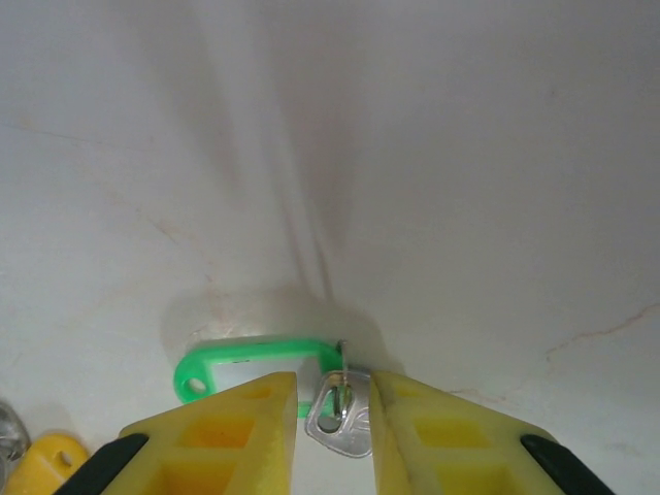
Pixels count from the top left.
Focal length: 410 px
- If the arm is centered on the green tag @ 263,356 and needs to be centered on the yellow tag @ 46,458, does it move left or right in the camera view?
- left
- If the gripper sweeps from the far left of the camera view to the far right, does it pass the yellow tag @ 46,458 after or before passing its current position?
- before
